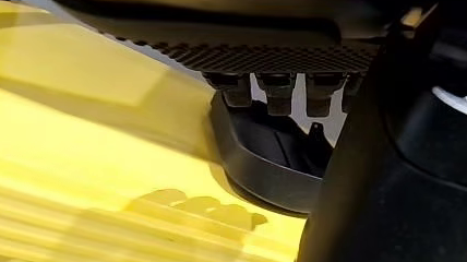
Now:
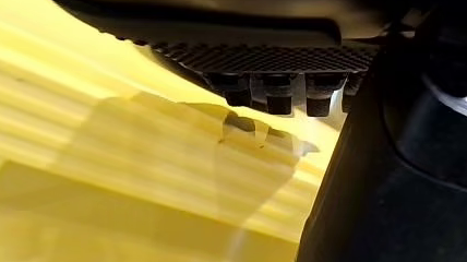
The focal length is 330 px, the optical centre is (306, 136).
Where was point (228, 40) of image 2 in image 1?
on the gripper
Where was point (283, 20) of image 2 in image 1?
on the gripper
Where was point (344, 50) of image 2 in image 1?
on the gripper
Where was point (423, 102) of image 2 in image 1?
on the gripper
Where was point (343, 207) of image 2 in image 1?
on the gripper
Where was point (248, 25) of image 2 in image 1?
on the gripper
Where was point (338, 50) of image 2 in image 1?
on the gripper
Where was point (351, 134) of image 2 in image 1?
on the gripper
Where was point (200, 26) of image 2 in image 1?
on the gripper
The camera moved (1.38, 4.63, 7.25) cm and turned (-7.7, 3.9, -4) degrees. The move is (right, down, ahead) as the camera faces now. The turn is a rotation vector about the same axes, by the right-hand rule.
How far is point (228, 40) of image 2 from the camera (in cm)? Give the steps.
Match in image 1: it moves with the camera, so can't triangulate
Depth by eye ≈ 7.0 cm
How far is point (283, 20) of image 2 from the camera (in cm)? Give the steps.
Match in image 1: it moves with the camera, so can't triangulate
Depth by eye ≈ 6.3 cm
